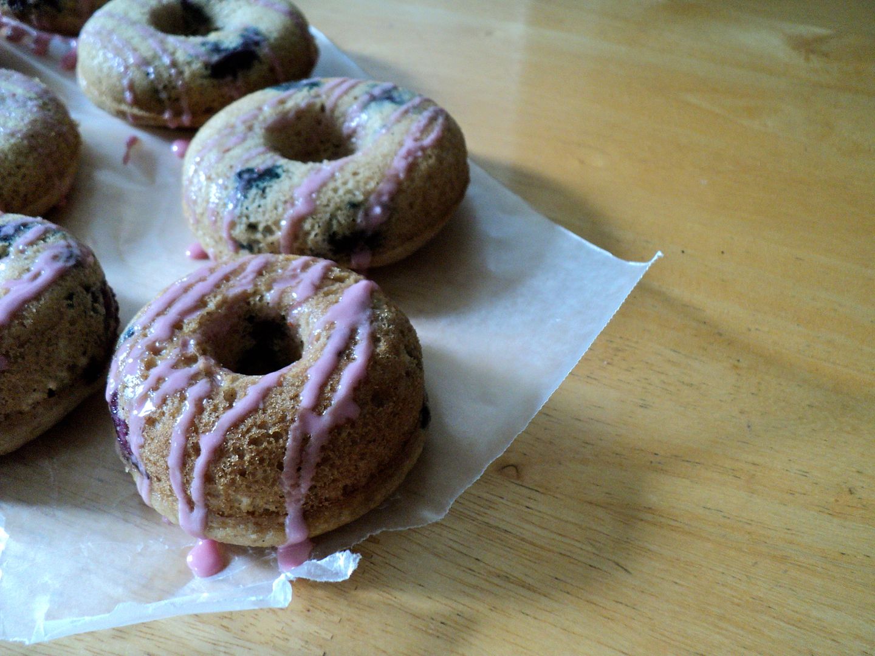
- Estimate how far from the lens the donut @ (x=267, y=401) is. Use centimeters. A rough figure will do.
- 28 centimeters
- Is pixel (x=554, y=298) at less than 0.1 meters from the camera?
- nope
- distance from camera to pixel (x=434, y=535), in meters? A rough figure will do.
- 0.29 meters
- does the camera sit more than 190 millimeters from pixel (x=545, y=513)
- yep
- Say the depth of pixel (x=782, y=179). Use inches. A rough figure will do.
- 16 inches
